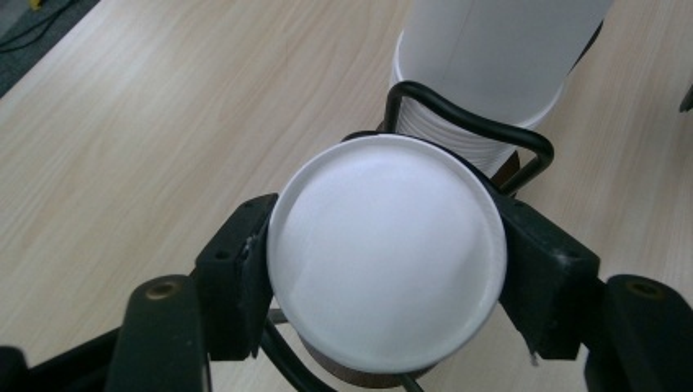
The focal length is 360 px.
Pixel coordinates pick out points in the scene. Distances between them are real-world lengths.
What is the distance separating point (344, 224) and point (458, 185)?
0.029 metres

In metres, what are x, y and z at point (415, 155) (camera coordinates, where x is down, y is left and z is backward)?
(-0.010, -0.017, -0.085)

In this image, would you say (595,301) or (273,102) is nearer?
(595,301)

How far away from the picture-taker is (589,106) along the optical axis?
27.2 cm

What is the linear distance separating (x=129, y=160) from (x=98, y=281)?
0.091 meters

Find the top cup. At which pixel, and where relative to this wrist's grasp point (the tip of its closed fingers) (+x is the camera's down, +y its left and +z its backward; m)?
(386, 273), offset (0.010, 0.001, 0.034)

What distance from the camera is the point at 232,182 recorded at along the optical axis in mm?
262

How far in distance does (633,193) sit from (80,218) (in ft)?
1.301

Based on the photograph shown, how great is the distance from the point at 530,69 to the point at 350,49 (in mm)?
205

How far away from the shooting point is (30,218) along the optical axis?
0.845 feet

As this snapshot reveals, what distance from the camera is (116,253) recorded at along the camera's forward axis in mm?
247

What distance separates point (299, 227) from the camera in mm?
83

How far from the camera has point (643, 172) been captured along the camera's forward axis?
0.831 feet

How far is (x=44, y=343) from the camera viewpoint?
0.752ft

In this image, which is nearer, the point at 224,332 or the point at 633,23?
the point at 224,332

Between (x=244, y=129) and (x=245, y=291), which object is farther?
(x=244, y=129)

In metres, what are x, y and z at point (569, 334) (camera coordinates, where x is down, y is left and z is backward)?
(0.028, -0.045, -0.072)

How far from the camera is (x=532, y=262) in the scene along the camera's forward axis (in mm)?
76
